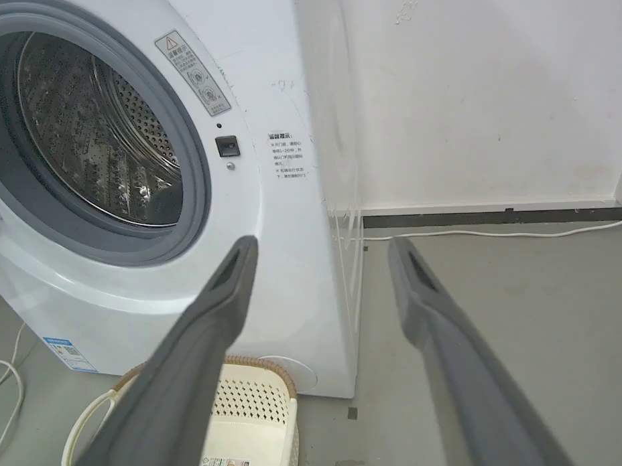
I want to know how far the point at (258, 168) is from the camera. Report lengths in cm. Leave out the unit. 32.8
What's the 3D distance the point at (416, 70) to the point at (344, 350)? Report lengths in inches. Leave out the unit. 24.3
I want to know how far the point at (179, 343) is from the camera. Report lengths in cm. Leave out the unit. 7.1
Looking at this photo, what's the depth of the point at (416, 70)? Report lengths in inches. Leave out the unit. 28.3
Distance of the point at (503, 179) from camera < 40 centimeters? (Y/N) N
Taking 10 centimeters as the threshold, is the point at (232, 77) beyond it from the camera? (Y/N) Y
